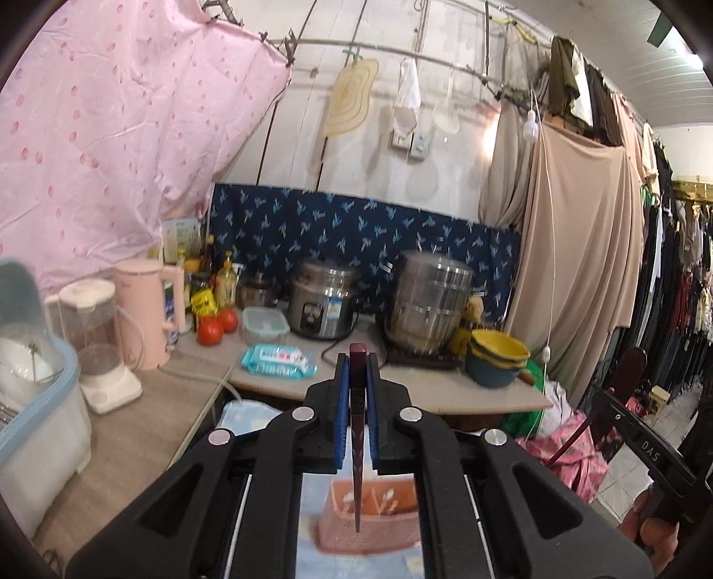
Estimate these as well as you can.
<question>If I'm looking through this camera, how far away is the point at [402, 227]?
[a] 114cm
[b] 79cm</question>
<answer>a</answer>
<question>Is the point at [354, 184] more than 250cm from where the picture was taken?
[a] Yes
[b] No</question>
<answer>b</answer>
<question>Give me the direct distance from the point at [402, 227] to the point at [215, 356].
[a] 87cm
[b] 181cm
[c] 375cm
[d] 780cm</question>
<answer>a</answer>
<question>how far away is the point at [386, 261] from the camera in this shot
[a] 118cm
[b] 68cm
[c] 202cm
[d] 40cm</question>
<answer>a</answer>
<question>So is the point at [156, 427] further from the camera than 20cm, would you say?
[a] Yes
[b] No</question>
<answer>a</answer>
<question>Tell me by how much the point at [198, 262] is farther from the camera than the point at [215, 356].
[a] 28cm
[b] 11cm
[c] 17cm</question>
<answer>a</answer>
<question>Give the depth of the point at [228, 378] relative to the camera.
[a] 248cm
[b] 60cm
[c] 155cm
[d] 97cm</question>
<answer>b</answer>
